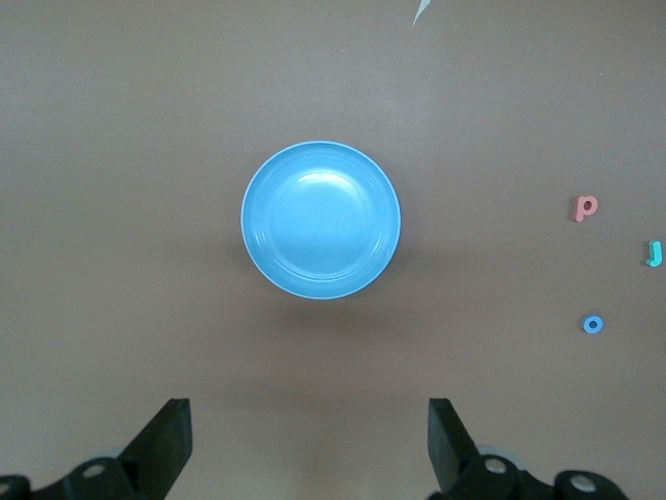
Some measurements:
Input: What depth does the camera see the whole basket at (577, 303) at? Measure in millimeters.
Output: I can't tell, because I don't see any whole basket.
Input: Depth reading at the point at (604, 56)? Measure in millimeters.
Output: 473 mm
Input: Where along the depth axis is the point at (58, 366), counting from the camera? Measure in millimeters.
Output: 575 mm
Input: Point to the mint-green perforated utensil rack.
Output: I can't answer that: there isn't a mint-green perforated utensil rack in the photo.
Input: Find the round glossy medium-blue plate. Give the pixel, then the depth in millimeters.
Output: (321, 219), 517 mm
